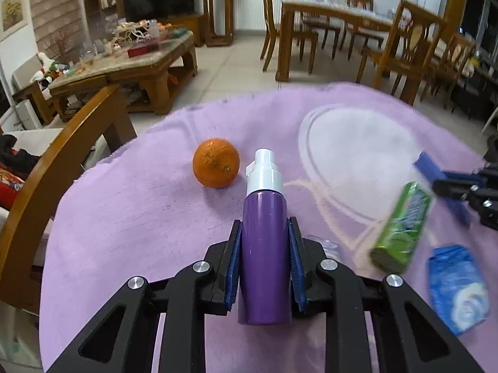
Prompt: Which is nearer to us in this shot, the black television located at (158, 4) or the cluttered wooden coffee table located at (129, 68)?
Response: cluttered wooden coffee table

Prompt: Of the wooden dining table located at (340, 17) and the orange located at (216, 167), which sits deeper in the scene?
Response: wooden dining table

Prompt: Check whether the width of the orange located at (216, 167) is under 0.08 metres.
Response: Yes

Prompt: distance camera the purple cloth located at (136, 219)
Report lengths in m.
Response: 0.145

